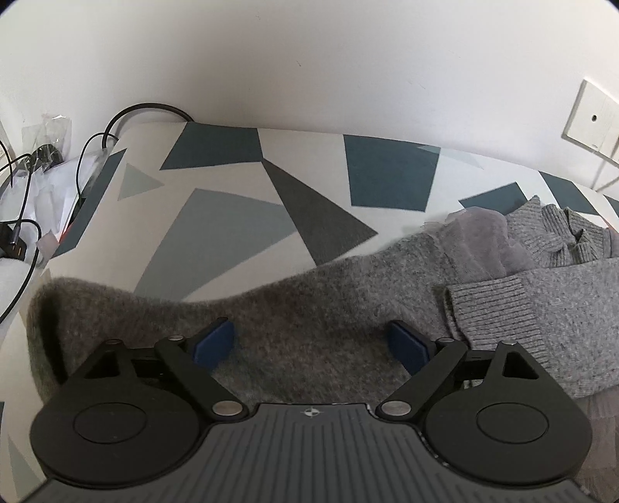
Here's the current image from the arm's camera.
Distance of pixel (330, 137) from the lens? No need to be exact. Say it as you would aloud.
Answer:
two hundred eighty-five millimetres
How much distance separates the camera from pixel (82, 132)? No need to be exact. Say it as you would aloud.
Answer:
two hundred seventy-three millimetres
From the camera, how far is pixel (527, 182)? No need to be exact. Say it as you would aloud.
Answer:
two hundred sixty-three millimetres
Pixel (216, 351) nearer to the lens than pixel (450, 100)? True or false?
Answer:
true
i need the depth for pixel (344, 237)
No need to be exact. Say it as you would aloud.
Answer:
two hundred two millimetres
